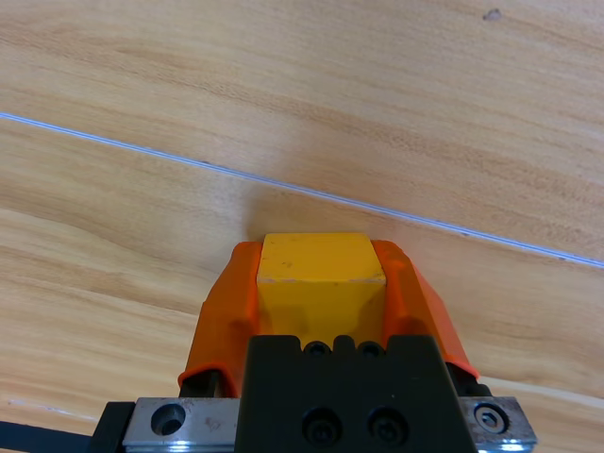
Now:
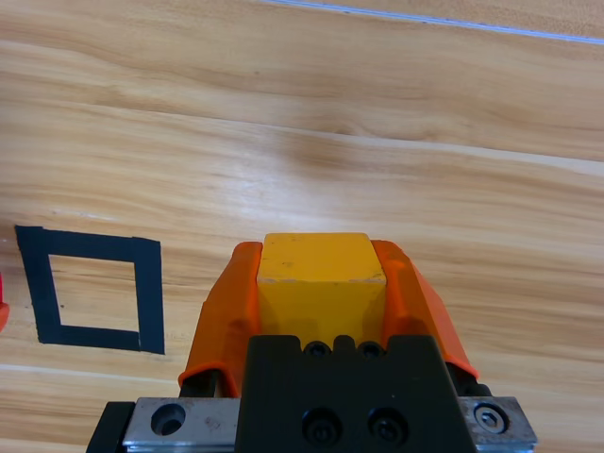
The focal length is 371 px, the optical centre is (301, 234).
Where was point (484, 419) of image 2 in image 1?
on the gripper
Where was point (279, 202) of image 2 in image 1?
hidden
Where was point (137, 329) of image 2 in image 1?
out of view
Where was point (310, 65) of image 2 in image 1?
hidden
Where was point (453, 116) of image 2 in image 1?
[571, 362]
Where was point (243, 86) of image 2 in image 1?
hidden
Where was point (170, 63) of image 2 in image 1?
[207, 259]
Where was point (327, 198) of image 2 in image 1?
hidden
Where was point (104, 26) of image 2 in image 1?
[119, 202]
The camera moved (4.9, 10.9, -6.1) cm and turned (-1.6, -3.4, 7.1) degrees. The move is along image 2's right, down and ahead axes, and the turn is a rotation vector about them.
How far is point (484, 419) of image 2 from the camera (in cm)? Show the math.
Same point in image 1: it moves with the camera, so can't triangulate
Estimated depth ≈ 7.7 cm
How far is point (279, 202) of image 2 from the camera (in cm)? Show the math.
Same point in image 1: hidden, so can't triangulate
Estimated depth ≈ 24.7 cm
